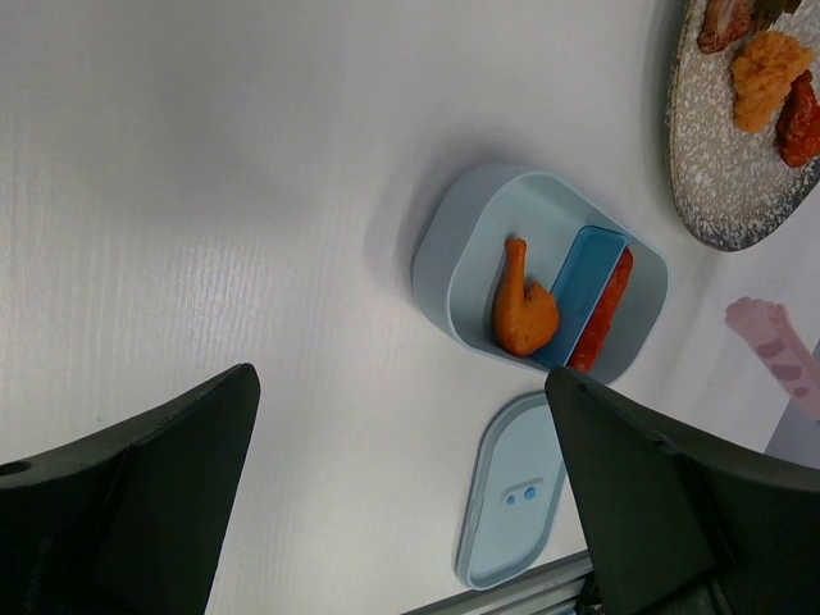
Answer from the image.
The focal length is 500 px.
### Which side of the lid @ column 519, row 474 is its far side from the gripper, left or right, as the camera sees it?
right

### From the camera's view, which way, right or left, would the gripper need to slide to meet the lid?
right

